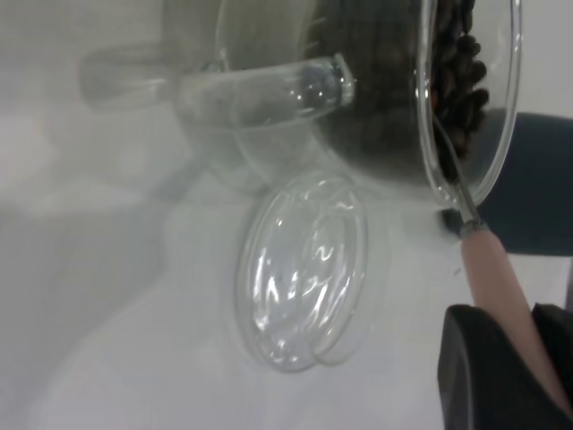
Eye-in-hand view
(1) I need to know which is nearer the camera, pixel (377,269) or pixel (218,71).
Solution: pixel (218,71)
(2) What's the range from the camera to pixel (246,176)? Report lengths in centimeters.
Solution: 20.6cm
(3) Pixel (243,52) is further than pixel (412,60) by how much? Report lengths in centimeters.
Solution: 5.0cm
(4) How far is pixel (436,112) from me, looking through this camera? Report lengths in centimeters.
Solution: 17.4cm
(5) Does pixel (219,27) lie beyond 40cm of the camera? (yes/no)
Solution: no
